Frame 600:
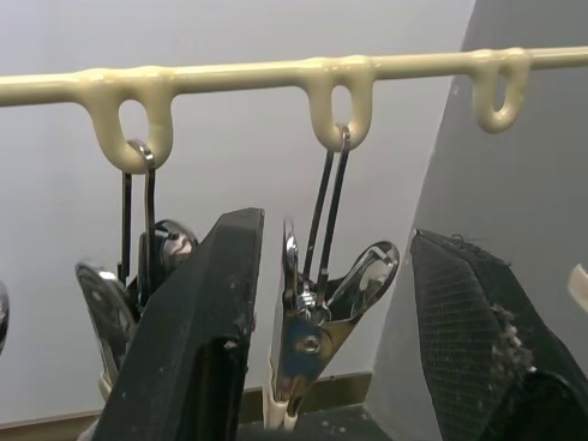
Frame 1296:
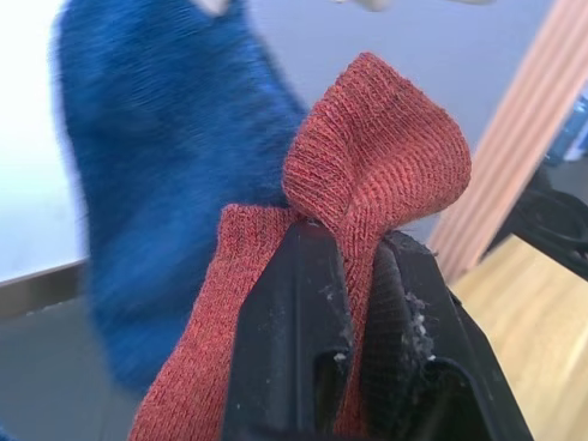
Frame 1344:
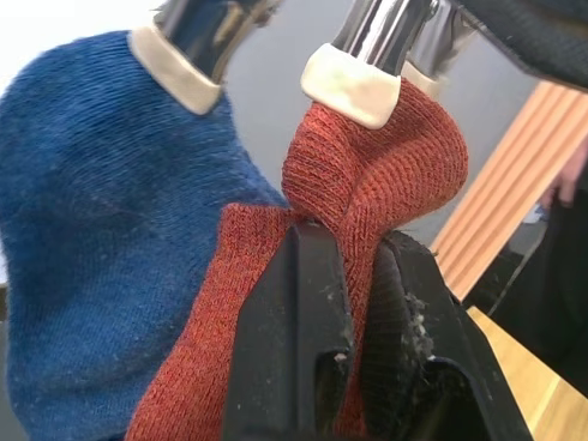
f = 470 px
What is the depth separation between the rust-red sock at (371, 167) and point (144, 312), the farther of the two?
40 mm
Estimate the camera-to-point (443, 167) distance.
94 mm
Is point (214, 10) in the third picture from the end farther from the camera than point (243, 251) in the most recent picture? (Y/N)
Y
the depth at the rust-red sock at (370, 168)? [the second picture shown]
93 mm
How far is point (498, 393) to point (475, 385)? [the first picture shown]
5 mm
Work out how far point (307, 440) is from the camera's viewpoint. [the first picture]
51 mm
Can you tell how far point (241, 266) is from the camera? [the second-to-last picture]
97 mm
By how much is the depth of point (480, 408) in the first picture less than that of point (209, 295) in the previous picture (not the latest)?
28 mm
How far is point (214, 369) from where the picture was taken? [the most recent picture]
90 mm
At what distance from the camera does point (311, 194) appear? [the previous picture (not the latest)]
92 mm
